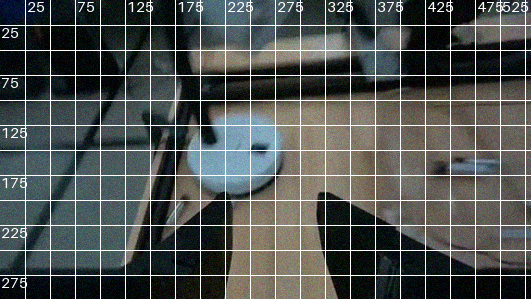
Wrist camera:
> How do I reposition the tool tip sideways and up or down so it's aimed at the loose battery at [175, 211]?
Left 3.7 inches / down 5.1 inches
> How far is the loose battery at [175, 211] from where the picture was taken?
14.0 inches
